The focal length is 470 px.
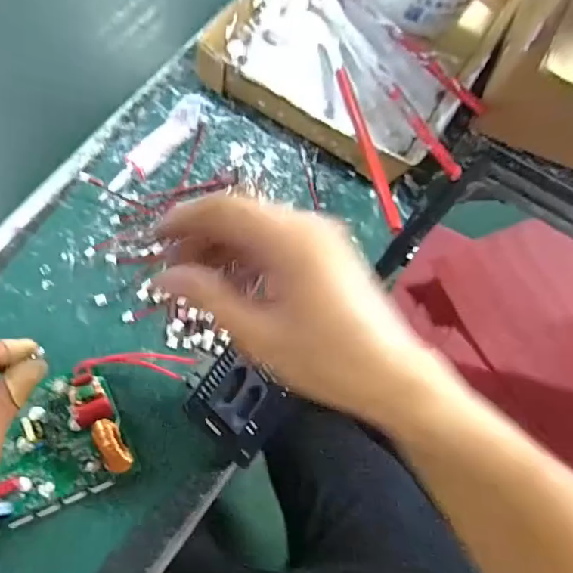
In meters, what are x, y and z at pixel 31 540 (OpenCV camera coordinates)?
(-0.186, 0.186, 0.295)

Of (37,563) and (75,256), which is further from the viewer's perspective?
(75,256)

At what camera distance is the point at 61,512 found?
306mm

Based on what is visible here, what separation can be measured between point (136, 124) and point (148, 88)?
0.045 meters

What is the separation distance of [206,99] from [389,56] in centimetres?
20.1

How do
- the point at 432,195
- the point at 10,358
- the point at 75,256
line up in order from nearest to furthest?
the point at 10,358 < the point at 75,256 < the point at 432,195

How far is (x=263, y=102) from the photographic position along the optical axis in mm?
479

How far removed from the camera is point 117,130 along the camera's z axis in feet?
1.484

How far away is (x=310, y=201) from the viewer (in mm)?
459

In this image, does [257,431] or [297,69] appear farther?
[297,69]

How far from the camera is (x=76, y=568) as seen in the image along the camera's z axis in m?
0.298

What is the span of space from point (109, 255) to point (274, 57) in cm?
28.0

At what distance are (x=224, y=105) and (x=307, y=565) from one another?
20.12 inches

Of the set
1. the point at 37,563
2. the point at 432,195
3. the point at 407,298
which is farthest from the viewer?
the point at 407,298

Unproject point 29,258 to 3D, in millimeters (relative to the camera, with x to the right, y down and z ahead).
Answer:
(-225, -25, 377)

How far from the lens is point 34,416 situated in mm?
320

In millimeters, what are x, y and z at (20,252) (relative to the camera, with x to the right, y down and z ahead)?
(-235, -30, 381)

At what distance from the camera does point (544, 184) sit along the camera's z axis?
54.7cm

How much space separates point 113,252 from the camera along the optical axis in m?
0.394

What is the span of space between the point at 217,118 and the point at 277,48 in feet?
0.363

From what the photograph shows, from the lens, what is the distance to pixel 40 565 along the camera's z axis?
11.49 inches

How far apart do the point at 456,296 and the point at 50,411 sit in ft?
2.844
